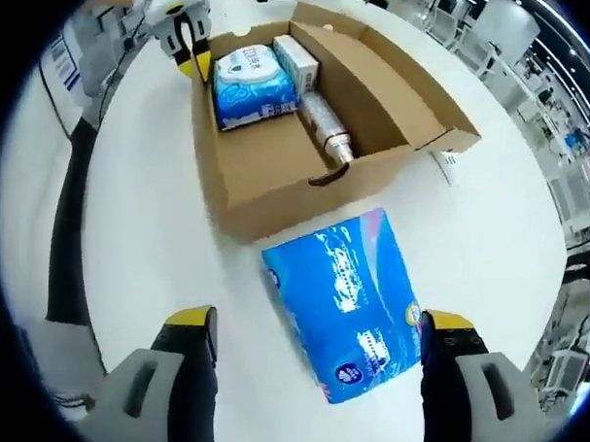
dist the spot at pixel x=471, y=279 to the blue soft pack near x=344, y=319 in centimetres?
Around 21.4 cm.

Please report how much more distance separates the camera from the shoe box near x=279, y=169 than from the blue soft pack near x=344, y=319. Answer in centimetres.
Around 10.3 cm.

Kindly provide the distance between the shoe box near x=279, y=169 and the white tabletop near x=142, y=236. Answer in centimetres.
Around 18.7 cm.

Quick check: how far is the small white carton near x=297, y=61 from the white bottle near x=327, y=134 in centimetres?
Around 10.9 cm.

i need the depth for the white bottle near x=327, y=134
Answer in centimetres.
Around 20.5 cm.

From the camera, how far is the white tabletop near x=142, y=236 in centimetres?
Around 19.9 cm.

